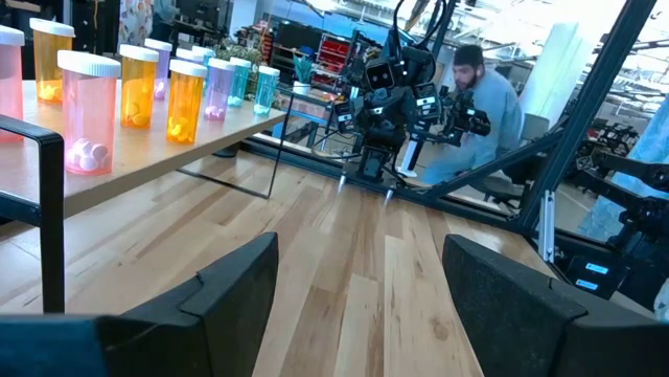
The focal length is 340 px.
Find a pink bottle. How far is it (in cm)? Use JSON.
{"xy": [91, 71], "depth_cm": 16.7}
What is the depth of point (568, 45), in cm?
359.7
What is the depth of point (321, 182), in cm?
71.6
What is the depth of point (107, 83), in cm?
17.5
